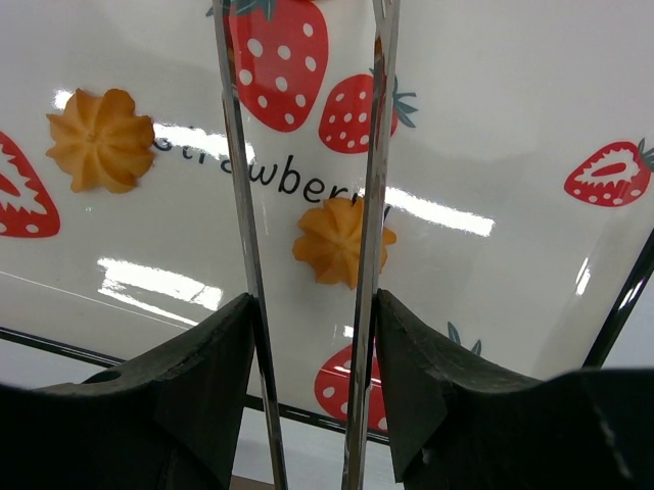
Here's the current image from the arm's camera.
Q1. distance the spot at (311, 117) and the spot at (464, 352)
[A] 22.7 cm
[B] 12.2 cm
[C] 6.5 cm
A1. [B]

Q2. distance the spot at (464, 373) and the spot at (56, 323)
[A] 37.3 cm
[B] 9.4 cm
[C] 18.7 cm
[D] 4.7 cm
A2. [C]

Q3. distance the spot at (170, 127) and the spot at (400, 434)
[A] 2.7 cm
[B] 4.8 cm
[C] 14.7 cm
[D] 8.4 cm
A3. [C]

